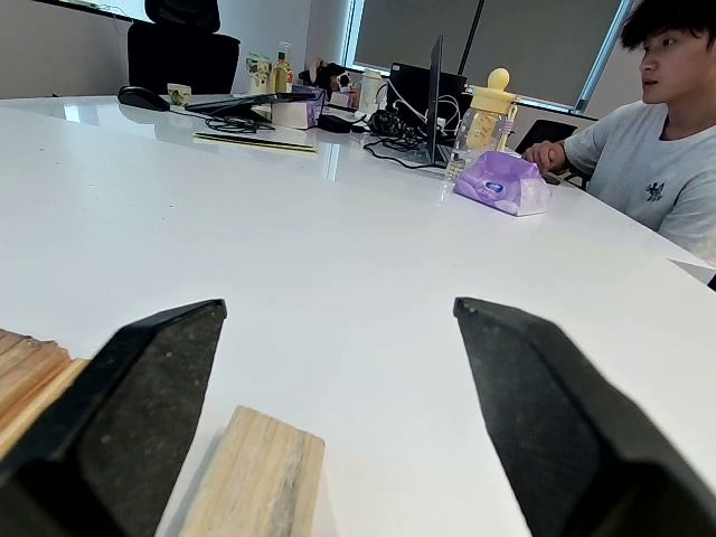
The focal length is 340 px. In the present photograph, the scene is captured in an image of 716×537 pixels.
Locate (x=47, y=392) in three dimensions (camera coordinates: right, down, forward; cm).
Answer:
(-10.8, 3.7, 12.0)

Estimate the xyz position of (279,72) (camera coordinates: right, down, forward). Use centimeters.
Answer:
(-22.0, -64.7, 102.3)

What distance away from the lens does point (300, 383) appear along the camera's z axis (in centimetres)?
16.2

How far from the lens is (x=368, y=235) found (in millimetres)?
332

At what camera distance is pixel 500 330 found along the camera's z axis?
0.075m

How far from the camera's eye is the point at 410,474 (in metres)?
0.134

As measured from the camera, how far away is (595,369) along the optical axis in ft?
0.195

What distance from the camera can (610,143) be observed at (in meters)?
0.862

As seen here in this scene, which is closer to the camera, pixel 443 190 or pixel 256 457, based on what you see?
pixel 256 457

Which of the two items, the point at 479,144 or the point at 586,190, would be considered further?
the point at 586,190

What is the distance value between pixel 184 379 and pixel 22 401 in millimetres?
84

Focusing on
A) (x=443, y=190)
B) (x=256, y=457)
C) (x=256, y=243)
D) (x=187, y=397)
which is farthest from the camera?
(x=443, y=190)

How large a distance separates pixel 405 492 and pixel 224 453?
0.223 ft

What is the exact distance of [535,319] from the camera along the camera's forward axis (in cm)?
7.2

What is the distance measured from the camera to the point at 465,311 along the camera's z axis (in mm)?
94

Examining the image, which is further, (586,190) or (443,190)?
(586,190)

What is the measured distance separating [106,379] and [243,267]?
18.6 centimetres

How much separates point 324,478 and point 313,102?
0.897 m

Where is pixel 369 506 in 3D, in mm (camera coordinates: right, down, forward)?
(6, 78, 121)

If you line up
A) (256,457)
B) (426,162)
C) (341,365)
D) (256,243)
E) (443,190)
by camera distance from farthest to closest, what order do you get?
(426,162) > (443,190) > (256,243) > (341,365) > (256,457)

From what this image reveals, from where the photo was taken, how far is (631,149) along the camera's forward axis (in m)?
0.810

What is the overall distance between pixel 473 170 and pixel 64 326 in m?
0.532

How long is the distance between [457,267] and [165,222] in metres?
0.250
